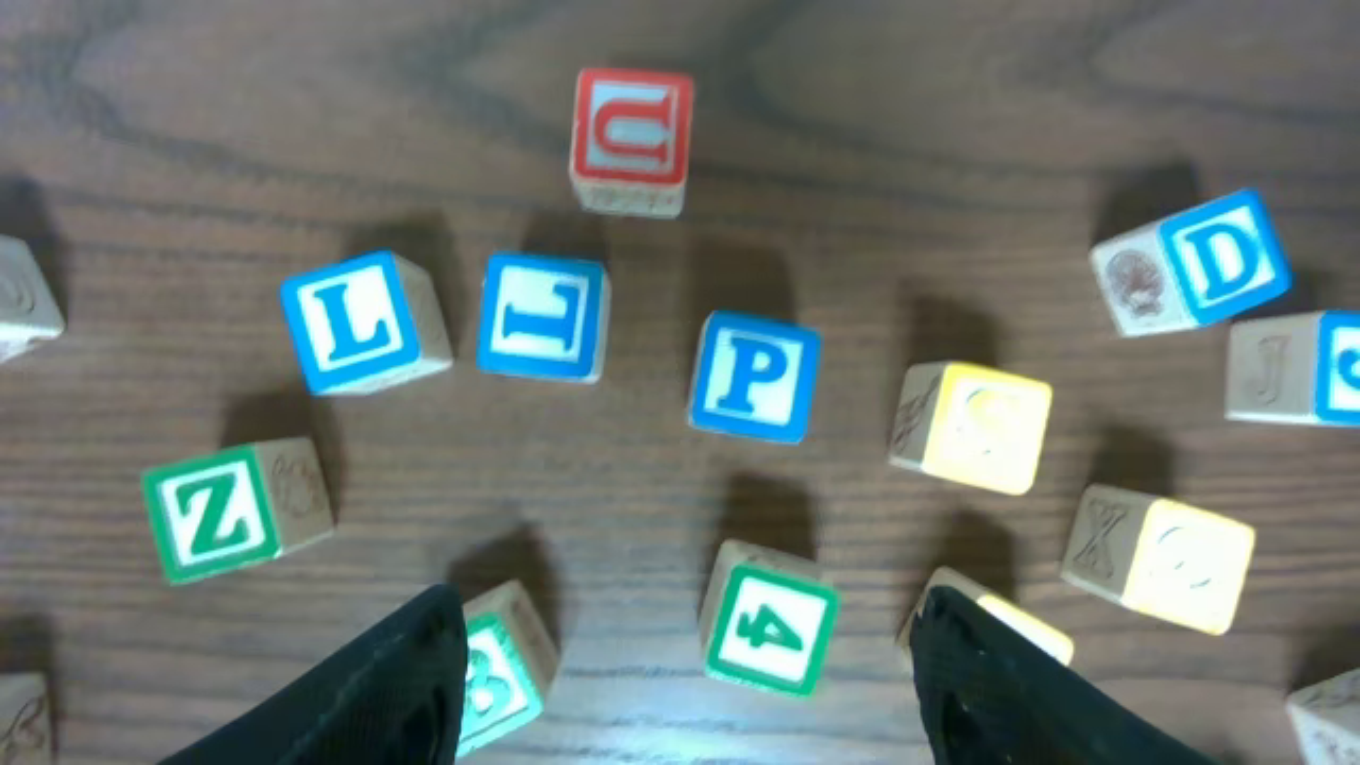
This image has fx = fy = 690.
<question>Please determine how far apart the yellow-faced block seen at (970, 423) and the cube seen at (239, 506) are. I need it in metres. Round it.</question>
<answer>0.19 m</answer>
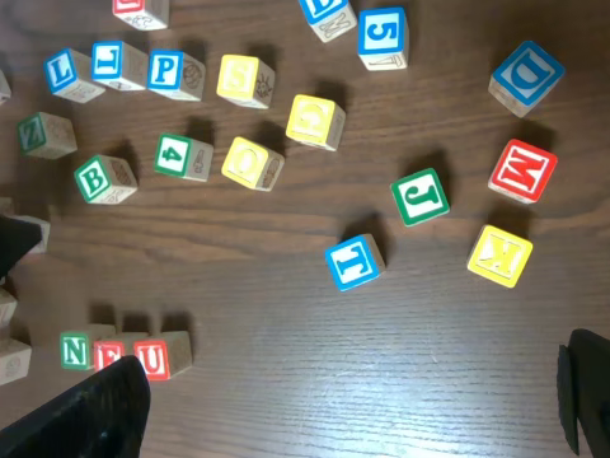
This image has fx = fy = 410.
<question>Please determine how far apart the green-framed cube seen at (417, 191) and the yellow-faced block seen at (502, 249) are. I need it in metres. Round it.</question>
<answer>0.06 m</answer>
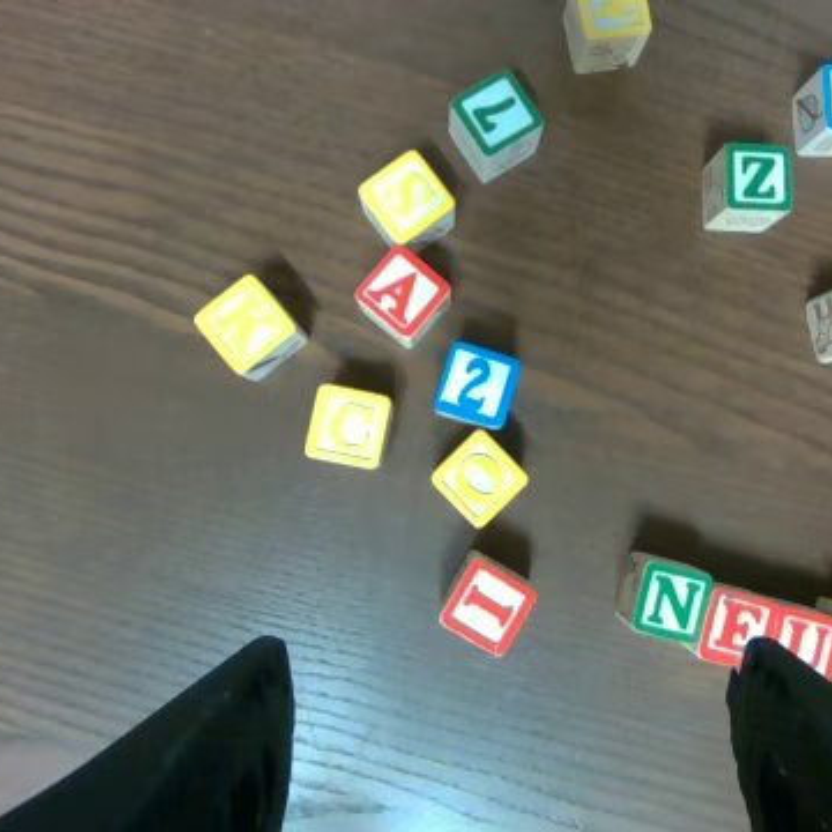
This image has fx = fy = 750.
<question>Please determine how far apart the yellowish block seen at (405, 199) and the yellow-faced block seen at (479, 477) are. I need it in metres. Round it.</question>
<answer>0.12 m</answer>
